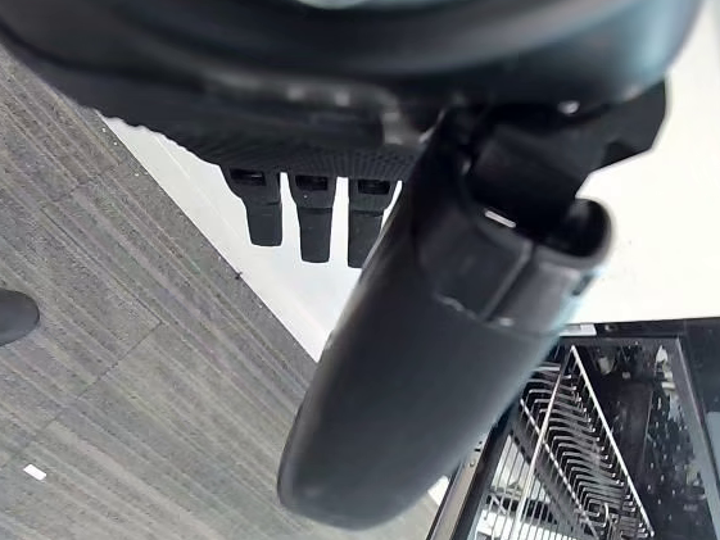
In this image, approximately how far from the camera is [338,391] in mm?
68

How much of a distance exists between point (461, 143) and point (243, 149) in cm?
3.9

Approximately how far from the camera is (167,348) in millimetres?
706

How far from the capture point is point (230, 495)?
78.6 centimetres

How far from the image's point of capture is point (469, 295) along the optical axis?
0.178ft

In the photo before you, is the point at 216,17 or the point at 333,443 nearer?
the point at 216,17

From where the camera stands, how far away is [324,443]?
0.07 metres

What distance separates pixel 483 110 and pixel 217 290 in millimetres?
772

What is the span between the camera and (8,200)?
58.2 centimetres

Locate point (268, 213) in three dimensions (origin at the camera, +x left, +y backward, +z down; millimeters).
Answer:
(35, -152, -22)

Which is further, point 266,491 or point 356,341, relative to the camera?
point 266,491

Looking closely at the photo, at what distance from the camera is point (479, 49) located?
47 mm

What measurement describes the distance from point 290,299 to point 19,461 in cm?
47.1

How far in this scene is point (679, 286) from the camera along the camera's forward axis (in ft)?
1.12

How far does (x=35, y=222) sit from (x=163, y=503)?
51.9 centimetres

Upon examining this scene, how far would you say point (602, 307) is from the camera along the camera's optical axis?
404 millimetres

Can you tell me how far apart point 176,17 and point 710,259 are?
1.322 ft

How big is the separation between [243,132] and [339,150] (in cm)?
1.7

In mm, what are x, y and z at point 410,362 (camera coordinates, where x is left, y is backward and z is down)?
(-8, -61, 15)

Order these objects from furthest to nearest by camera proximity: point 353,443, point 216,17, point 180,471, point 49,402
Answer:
point 180,471 > point 49,402 > point 353,443 > point 216,17

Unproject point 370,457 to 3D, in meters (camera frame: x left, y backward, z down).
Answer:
(-0.002, -0.070, 0.035)

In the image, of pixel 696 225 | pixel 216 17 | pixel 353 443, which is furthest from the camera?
pixel 696 225
